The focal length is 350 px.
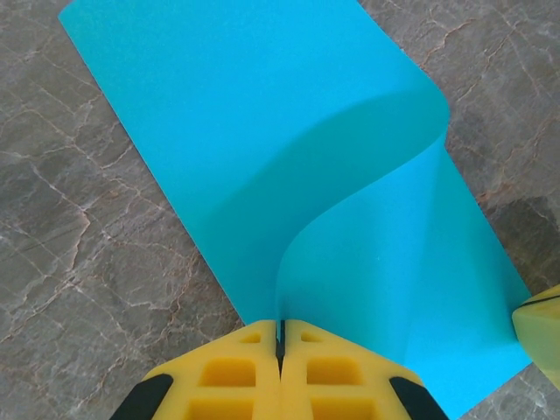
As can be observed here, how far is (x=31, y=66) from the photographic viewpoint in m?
0.111

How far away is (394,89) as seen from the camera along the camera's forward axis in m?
0.125

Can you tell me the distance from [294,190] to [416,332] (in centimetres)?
6.6

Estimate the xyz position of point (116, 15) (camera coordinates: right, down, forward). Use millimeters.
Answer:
(-54, -66, 115)

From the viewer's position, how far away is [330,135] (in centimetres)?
12.1

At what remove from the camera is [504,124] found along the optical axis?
0.131 meters

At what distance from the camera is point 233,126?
0.383 ft

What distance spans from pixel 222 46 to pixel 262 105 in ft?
0.080

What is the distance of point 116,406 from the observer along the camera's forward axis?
0.356 ft

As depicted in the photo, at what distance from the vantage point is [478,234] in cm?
12.6

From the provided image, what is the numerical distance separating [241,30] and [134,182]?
0.064 metres

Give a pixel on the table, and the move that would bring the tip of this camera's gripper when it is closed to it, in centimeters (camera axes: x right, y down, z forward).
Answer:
[79, 262], offset (-6.4, -1.8, 1.6)

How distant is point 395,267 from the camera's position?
12.0 centimetres

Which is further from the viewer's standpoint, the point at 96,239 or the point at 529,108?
the point at 529,108

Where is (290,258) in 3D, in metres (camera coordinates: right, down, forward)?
(0.005, 0.016, 0.116)

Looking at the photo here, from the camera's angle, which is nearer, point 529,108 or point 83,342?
point 83,342

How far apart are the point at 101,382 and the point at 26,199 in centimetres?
6.3
